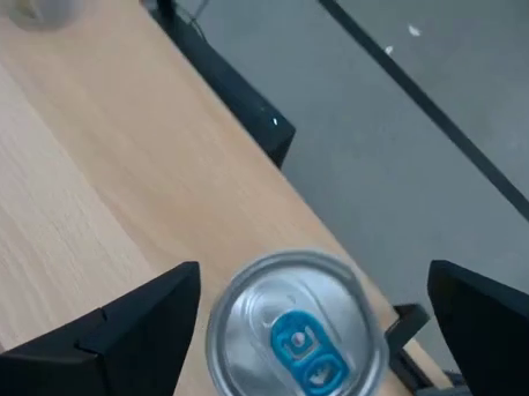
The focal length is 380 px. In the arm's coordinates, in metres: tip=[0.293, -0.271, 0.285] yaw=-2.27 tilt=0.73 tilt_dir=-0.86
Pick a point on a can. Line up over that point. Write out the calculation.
Can: pixel (298, 351)
Going straight down, the gripper lands at: (314, 279)
Gap right in the image ≈ -0.005 m
Gap up in the image ≈ -0.022 m
Image right, in the arm's axes = (cos(yaw), sin(yaw)) = (cos(-2.27), sin(-2.27)) = (-0.644, -0.765)
Image up, in the arm's axes = (-sin(yaw), cos(yaw)) = (0.765, -0.644)
Move = gap right × image right + gap up × image up = -0.005 × (-0.644, -0.765) + (-0.022) × (0.765, -0.644) = (-0.014, 0.018) m
New position = tip + move = (0.293, -0.271) + (-0.014, 0.018) = (0.279, -0.253) m
Length of the move = √((-0.014)² + 0.018²) = 0.023 m
Lined up before the move (within 0.02 m)? 0.023 ≥ 0.02, so no
